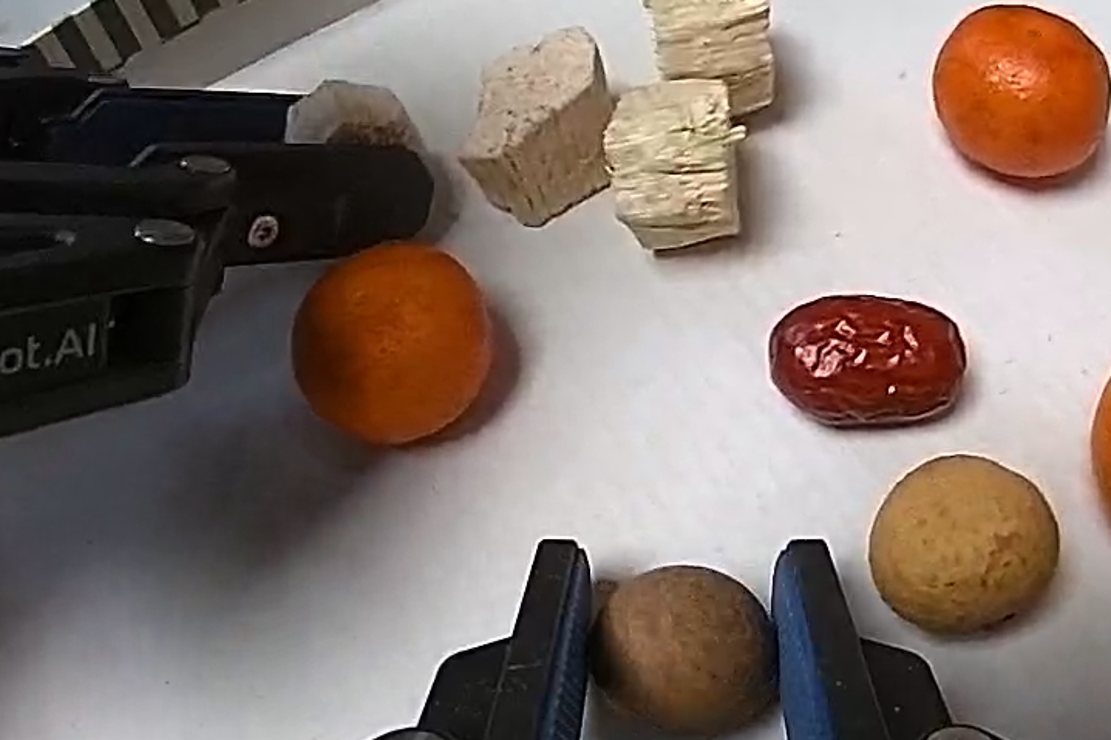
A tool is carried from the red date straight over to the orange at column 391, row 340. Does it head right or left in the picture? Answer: left
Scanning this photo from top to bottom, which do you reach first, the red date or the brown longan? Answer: the red date
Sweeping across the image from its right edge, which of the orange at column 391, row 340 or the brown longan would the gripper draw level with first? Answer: the brown longan
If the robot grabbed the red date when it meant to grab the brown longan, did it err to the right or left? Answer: right
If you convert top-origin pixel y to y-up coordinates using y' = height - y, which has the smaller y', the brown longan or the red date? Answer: the brown longan
